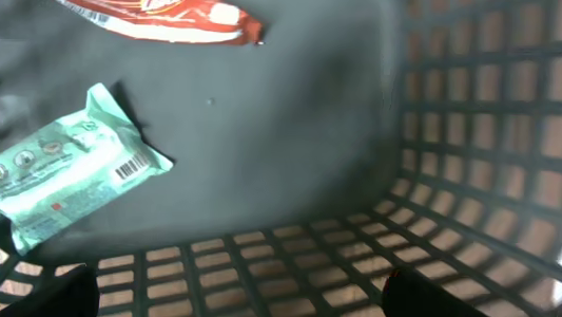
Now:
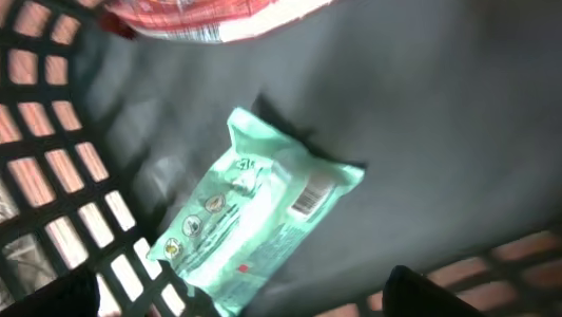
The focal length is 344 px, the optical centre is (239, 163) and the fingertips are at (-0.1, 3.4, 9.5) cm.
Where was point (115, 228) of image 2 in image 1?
out of view
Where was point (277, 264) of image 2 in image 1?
[86, 212]
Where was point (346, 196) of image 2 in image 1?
[155, 176]
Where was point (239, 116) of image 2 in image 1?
[99, 90]
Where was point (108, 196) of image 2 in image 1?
out of view
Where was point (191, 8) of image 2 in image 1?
out of view
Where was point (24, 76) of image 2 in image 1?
out of view
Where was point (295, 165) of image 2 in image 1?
[128, 141]
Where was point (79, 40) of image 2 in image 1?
out of view
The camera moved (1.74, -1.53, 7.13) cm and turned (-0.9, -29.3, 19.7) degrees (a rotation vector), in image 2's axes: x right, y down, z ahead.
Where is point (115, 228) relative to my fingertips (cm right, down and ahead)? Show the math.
Same point in image 1: out of view, so can't triangulate
Depth ≈ 20.6 cm
Right of the camera = (x - centre x) * depth / focal length = (115 - 239) * 20.6 / 344 = -7.4 cm
Down from the camera = (y - centre y) * depth / focal length = (228 - 163) * 20.6 / 344 = 3.9 cm
From the fingertips = (right, down, depth) - fingertips = (-7.4, 3.9, 20.6) - (-0.1, 3.4, 9.5) = (-7.3, 0.5, 11.1) cm
Between the fingers? no
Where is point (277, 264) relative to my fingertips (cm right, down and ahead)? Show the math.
Same point in image 1: (86, 212)
Lens distortion: small
Corrected for the turn = (86, 212) rotated by (0.9, 29.3, -19.7) degrees = (290, 219)
Disparity in y = 219 - 264 = -45 px
Pixels from centre = 219 - 163 = 56 px
Depth = (focal length * move down - pixels from centre * move ahead) / disparity = (344 * (-1.53) - 56 * 7.13) / (-45) = (-526.32 - 399.28) / (-45) = -925.6 / (-45) = 20.6 cm
Right of the camera = (x - centre x) * depth / focal length = (277 - 239) * 20.6 / 344 = 2.3 cm
Down from the camera = (y - centre y) * depth / focal length = (264 - 163) * 20.6 / 344 = 6.0 cm
From the fingertips = (right, down, depth) - fingertips = (2.3, 6.0, 20.6) - (-0.1, 3.4, 9.5) = (2.4, 2.6, 11.1) cm
Between the fingers? no
